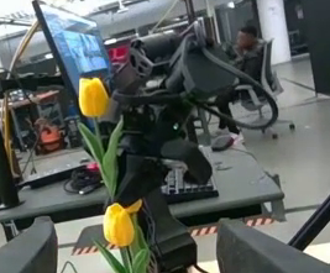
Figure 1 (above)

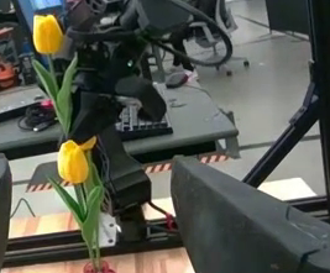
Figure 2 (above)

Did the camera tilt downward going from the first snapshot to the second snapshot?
Yes.

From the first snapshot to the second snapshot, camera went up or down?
Down.

